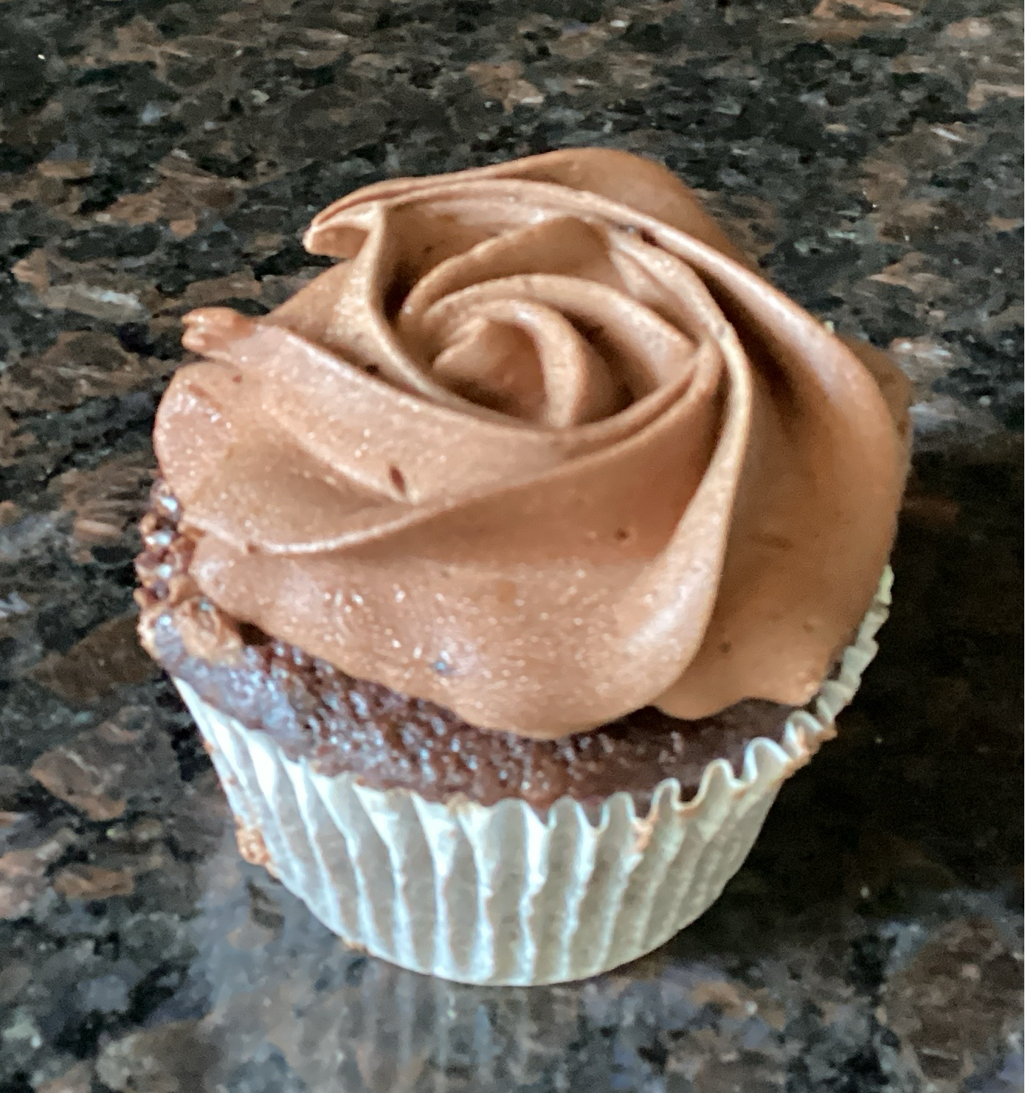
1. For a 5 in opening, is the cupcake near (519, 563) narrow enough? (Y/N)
Y
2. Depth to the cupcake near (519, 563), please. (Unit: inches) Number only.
5.9
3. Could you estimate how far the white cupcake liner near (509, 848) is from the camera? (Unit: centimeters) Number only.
16.2
